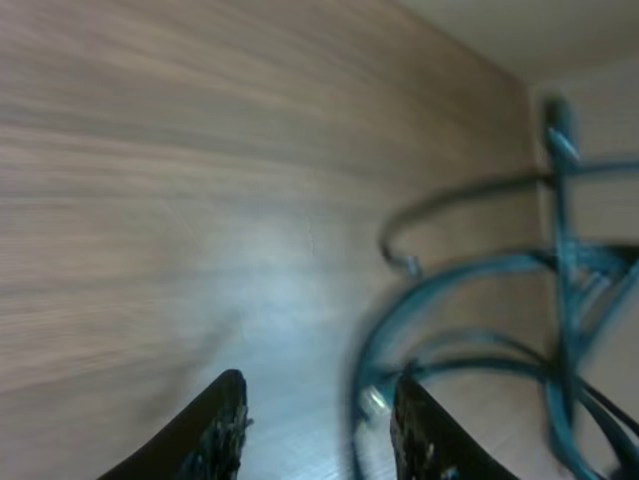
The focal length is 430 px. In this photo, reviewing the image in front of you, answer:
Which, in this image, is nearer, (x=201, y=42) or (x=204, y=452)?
(x=204, y=452)

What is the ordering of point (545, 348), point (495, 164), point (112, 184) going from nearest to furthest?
point (112, 184)
point (495, 164)
point (545, 348)

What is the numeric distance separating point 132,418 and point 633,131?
887 mm

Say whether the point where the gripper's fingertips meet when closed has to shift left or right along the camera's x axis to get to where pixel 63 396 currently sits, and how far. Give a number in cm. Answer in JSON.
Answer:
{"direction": "left", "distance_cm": 15.7}

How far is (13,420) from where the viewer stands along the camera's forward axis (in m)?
0.246

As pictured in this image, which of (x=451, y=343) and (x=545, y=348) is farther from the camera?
(x=545, y=348)

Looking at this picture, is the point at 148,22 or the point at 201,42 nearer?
the point at 148,22

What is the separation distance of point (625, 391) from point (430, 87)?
0.644 metres

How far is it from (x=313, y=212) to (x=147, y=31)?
205 millimetres

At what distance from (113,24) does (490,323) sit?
2.025 ft

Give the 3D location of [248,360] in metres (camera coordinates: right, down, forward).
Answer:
(-0.059, 0.100, 0.358)

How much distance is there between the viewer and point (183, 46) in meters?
0.340

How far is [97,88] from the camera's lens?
29.3 cm

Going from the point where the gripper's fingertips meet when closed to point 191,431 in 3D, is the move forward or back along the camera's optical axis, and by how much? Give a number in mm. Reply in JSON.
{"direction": "back", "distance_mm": 30}

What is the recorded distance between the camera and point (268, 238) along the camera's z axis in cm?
38.3

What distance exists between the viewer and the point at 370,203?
19.09 inches

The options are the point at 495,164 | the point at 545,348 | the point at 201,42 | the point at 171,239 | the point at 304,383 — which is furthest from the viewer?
the point at 545,348

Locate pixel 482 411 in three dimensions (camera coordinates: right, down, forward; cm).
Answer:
(24.1, 25.2, 62.9)

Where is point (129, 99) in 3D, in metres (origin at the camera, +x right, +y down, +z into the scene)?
(-0.135, -0.100, 0.307)

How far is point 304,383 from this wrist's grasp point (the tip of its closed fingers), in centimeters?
31.7

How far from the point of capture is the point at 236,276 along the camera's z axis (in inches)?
14.03

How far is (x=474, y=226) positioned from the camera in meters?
0.655

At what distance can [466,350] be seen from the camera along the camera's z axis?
0.609 metres

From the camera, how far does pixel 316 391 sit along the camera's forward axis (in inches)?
16.00

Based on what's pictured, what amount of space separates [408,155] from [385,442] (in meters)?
0.339

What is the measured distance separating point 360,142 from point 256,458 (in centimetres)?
33.1

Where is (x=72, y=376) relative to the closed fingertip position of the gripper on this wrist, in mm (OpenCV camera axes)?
(-154, 51, 173)
